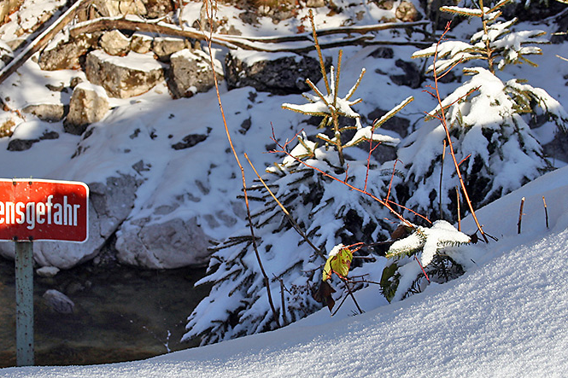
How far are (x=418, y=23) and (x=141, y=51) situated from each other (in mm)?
5570

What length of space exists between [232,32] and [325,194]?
29.8 feet

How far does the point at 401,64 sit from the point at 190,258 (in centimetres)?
543

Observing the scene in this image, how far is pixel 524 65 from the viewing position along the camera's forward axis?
10732 mm

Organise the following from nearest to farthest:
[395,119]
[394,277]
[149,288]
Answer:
[394,277]
[149,288]
[395,119]

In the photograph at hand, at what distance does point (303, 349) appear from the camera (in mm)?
1674

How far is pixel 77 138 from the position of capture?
10.7 m

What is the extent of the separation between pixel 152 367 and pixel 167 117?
9040 millimetres

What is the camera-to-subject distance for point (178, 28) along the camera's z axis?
453 inches

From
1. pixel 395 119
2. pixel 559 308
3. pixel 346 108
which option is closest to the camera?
pixel 559 308

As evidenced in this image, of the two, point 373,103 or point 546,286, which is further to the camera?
point 373,103

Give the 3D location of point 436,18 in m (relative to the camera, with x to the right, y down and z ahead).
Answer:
(3.15, -3.55, 12.22)

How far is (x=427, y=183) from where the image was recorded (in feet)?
13.0

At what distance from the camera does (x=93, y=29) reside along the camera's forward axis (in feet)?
38.9

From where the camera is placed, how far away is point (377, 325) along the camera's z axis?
67.5 inches

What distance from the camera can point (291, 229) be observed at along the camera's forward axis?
4.08 metres

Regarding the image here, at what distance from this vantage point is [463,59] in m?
3.78

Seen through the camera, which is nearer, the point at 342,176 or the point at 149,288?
the point at 342,176

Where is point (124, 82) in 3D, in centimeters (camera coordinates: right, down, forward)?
(-307, -205, 1105)

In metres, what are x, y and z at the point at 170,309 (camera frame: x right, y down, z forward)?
(-1.44, 1.52, 7.31)

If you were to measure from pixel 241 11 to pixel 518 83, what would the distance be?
9748 millimetres

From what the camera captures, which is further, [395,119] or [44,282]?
[395,119]

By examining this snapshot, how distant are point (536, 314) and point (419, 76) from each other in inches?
385
